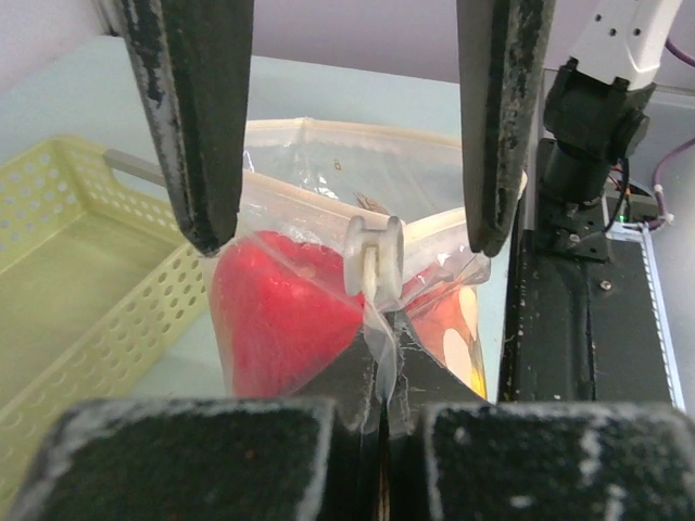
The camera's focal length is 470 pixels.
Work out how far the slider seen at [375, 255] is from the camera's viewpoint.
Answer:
110mm.
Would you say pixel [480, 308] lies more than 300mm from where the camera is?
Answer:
Yes.
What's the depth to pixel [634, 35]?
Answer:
343mm.
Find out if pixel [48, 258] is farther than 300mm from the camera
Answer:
Yes.
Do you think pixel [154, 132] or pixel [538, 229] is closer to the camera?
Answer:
Pixel [154, 132].
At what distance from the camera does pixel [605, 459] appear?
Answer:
30mm.
